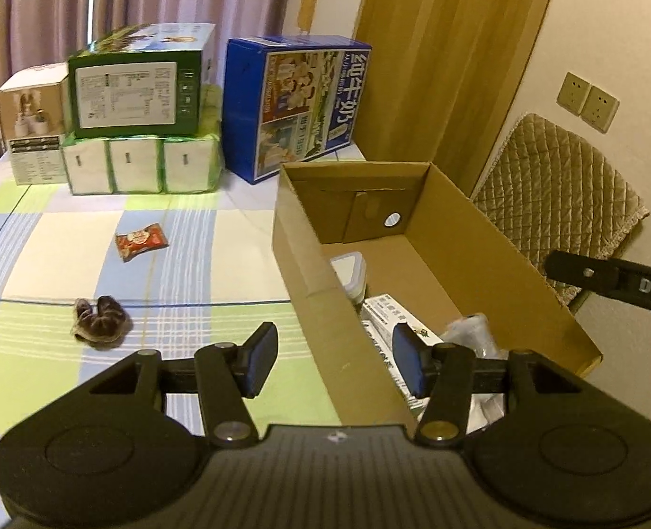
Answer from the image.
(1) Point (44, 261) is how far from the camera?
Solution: 362 millimeters.
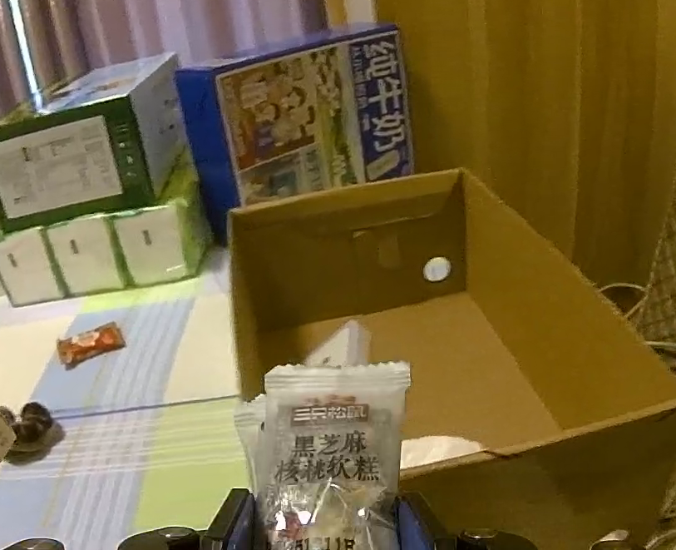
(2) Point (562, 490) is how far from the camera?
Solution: 269 millimeters.
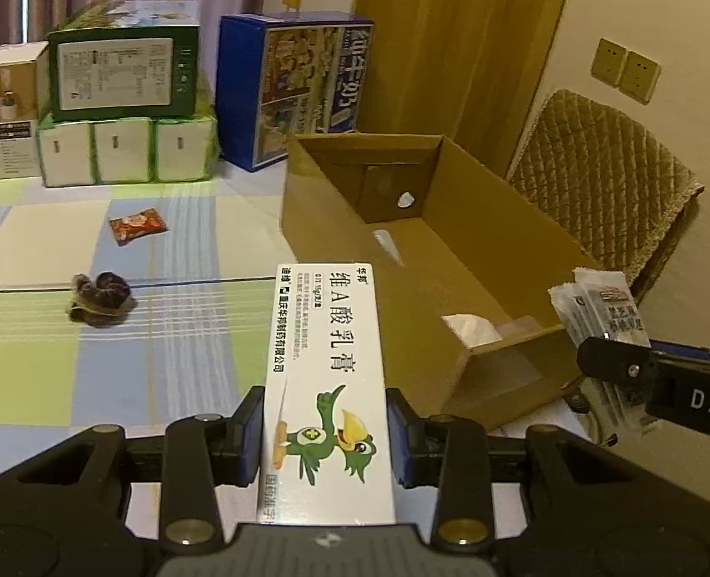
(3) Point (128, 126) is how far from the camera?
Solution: 535 millimeters.
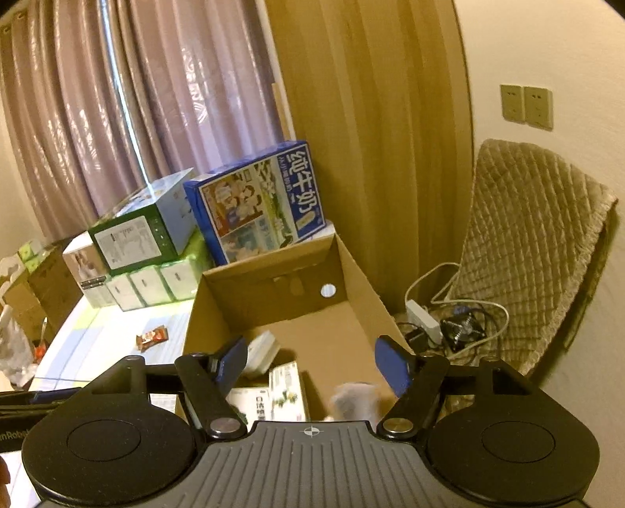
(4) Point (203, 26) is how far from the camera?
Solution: 1099 millimeters.
